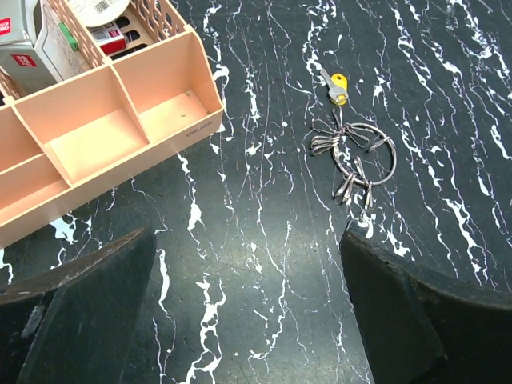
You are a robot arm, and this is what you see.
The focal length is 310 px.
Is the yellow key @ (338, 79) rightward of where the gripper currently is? yep
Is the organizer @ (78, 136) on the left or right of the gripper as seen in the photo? left
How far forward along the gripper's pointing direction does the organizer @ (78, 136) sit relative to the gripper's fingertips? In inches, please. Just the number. 6.0
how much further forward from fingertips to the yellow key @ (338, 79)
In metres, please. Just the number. 0.302
